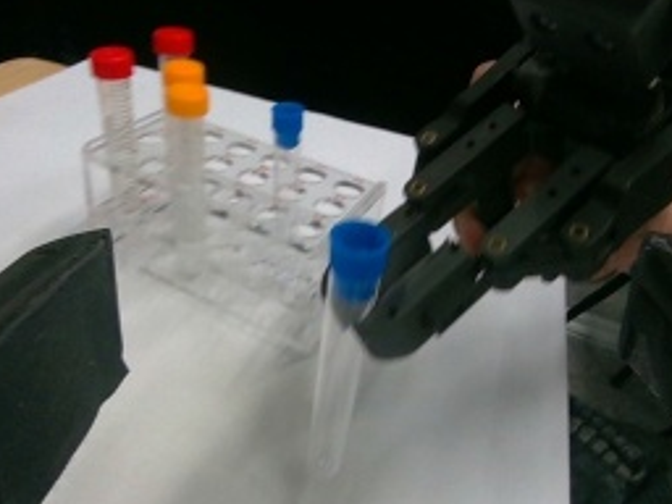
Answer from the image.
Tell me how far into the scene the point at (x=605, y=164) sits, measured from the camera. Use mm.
171

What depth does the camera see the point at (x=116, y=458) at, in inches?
9.7

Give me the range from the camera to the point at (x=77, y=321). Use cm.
8.4

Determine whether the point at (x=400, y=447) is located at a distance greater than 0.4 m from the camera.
no

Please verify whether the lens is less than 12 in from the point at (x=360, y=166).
no

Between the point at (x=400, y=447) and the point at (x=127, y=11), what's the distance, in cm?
126.6

